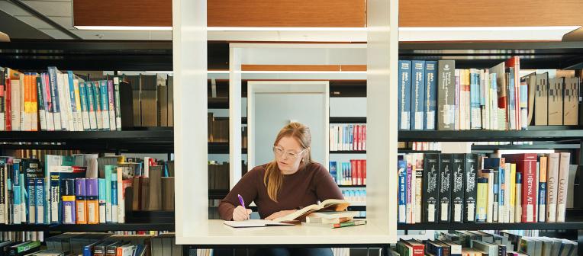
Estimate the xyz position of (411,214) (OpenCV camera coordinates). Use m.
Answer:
(0.47, 0.34, 1.82)

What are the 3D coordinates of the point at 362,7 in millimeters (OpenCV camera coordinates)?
(442, -758, 2918)

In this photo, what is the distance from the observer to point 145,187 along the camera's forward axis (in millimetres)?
1972

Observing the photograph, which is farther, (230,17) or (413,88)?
(230,17)

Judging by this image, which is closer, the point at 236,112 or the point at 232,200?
the point at 232,200

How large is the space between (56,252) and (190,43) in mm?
1118

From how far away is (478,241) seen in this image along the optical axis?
2.00 meters

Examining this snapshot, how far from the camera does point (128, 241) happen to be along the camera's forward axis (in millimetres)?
2086

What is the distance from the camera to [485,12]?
2.82m

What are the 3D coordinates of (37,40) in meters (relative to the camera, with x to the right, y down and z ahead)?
(-1.11, -0.38, 2.04)

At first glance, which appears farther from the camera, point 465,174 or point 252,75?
point 252,75

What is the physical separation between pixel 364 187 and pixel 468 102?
14.0ft

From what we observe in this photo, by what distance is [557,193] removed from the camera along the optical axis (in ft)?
6.10

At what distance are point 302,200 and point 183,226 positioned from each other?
0.91m

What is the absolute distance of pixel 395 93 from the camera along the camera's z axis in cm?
152

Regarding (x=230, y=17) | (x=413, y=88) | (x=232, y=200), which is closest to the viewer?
(x=413, y=88)

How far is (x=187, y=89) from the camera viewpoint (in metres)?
1.60

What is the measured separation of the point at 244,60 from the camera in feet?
11.6

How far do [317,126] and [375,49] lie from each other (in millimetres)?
5188

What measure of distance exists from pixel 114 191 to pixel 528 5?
99.6 inches

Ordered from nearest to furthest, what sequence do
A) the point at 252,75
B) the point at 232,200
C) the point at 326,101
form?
1. the point at 232,200
2. the point at 326,101
3. the point at 252,75

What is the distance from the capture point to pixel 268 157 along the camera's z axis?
6.79 metres
